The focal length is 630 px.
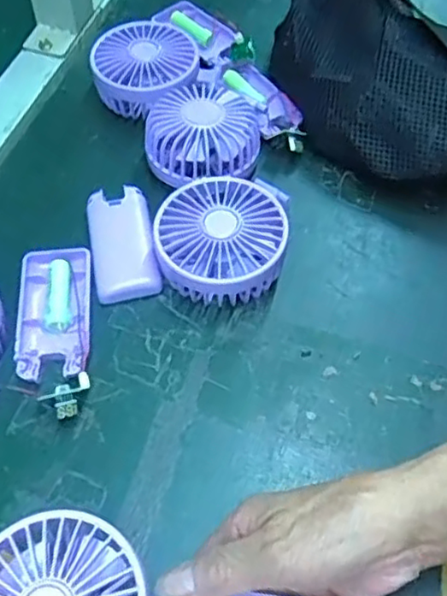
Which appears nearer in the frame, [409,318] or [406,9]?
[409,318]

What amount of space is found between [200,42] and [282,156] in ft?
0.54

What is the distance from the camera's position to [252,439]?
0.38 m

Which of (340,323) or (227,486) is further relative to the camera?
(340,323)

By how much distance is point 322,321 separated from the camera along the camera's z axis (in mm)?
421

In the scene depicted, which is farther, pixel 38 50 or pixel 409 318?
pixel 38 50

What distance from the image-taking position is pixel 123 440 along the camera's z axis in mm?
382

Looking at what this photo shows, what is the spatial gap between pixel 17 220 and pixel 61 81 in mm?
159

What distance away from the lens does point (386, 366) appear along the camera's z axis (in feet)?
1.32

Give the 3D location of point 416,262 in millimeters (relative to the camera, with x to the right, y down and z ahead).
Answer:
(138, -25, 448)

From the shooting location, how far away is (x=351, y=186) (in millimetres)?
485

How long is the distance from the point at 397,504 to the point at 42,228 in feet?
1.03

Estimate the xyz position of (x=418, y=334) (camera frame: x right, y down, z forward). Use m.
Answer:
(0.128, 0.024, 0.414)

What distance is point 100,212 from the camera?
452 millimetres

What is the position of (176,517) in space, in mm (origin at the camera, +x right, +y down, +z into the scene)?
(-26, 120, 358)

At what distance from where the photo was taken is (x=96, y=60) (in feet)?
1.66

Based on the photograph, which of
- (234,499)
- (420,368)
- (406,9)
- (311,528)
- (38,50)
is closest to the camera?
(311,528)

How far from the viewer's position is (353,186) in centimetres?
48.4

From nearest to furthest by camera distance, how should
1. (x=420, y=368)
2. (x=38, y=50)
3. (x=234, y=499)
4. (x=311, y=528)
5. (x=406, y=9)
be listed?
(x=311, y=528) < (x=234, y=499) < (x=420, y=368) < (x=406, y=9) < (x=38, y=50)

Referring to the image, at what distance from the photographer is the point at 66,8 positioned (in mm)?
551

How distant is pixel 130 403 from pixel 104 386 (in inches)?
0.77

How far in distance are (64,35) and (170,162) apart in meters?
0.21

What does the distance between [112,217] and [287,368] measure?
163mm
